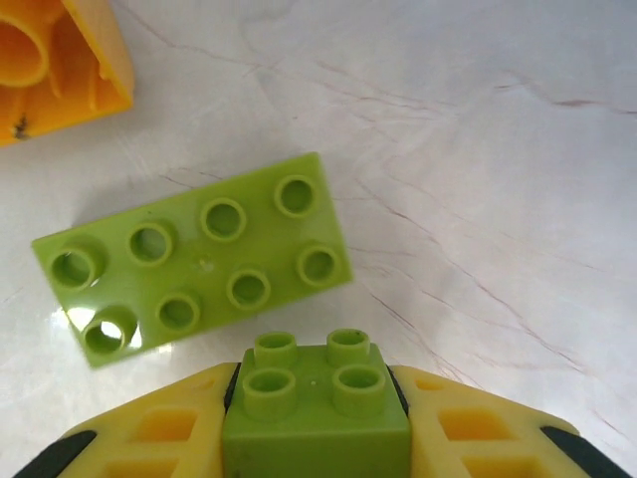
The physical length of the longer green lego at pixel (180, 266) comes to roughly 63 mm.
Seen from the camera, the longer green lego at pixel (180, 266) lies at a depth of 85 mm.
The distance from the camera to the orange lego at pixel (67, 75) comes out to 75 mm.
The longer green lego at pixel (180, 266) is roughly 30 mm across.
